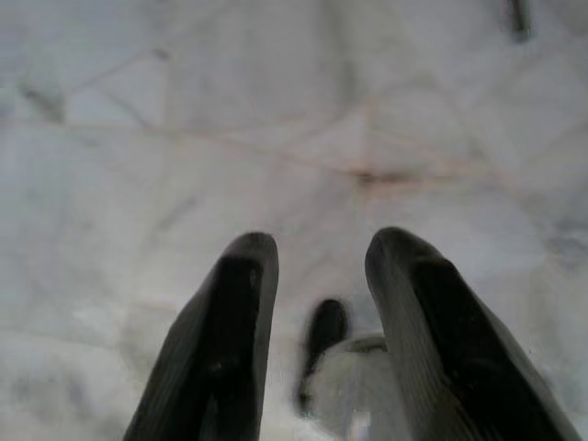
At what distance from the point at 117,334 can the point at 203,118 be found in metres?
0.471

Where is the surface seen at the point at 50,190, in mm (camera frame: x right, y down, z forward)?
(-534, -68, 804)

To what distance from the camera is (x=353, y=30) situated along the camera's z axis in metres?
0.838

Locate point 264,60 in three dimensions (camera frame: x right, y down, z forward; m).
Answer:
(-0.074, -0.361, 0.830)

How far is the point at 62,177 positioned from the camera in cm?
80.7

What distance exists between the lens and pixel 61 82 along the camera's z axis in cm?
83.1

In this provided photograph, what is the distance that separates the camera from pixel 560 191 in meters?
0.795

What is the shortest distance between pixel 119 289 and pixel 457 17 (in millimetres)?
937

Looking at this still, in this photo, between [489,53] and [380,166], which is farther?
[489,53]

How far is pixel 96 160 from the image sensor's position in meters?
0.809

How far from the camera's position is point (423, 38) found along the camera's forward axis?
0.839 meters

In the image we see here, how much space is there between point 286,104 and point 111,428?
70.8 cm

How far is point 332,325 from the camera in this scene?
67.2 cm

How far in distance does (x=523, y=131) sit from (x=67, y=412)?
42.03 inches

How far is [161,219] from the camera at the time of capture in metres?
0.766
